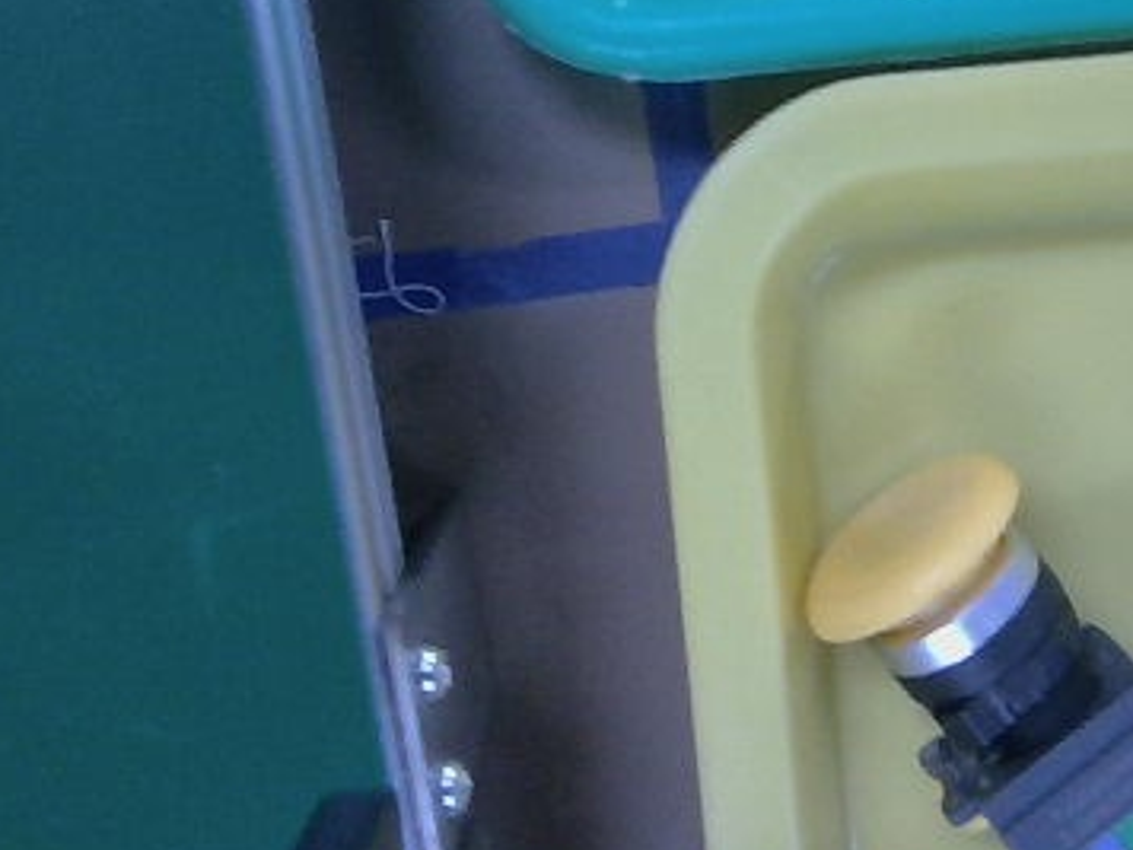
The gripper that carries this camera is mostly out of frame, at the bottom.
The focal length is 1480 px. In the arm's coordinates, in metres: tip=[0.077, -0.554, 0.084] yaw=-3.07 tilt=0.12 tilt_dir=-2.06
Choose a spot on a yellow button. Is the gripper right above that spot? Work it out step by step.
Yellow button: at (924, 536)
Where the gripper would land: (792, 674)
Error right in the image ≈ 0.020 m
Error up in the image ≈ 0.021 m
Image right, in the arm's axes = (cos(yaw), sin(yaw)) = (cos(-3.07), sin(-3.07)) = (-0.997, -0.072)
Image up, in the arm's axes = (-sin(yaw), cos(yaw)) = (0.072, -0.997)
Move = error right * image right + error up * image up = 0.020 * (-0.997, -0.072) + 0.021 * (0.072, -0.997) = (-0.018, -0.022) m
Target = tip + move = (0.077, -0.554) + (-0.018, -0.022) = (0.059, -0.576) m
Distance to move = sqrt((-0.018)^2 + (-0.022)^2) = 0.028 m
Lined up (within 0.02 m)? 0.028 >= 0.02, so no
